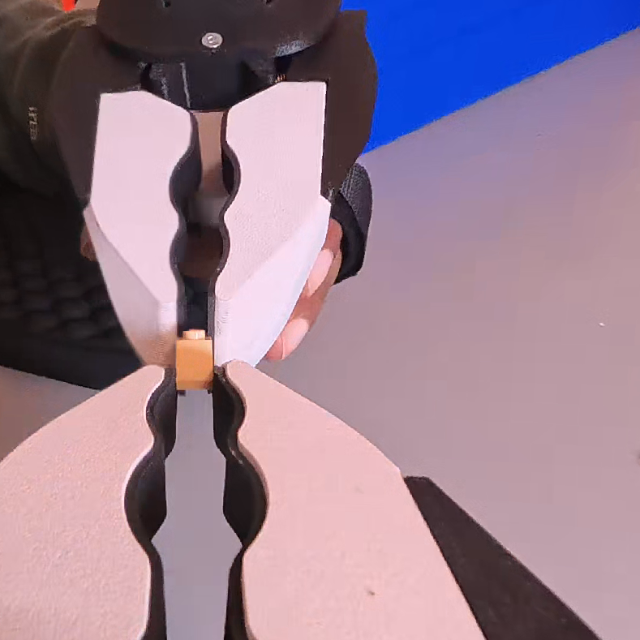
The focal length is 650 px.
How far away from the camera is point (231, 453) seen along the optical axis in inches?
3.88

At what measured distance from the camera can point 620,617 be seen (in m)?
0.23

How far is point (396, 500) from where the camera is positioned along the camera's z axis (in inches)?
3.65

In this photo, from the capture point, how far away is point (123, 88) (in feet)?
0.63

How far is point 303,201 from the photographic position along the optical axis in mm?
171

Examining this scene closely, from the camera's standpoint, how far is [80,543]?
0.08 m
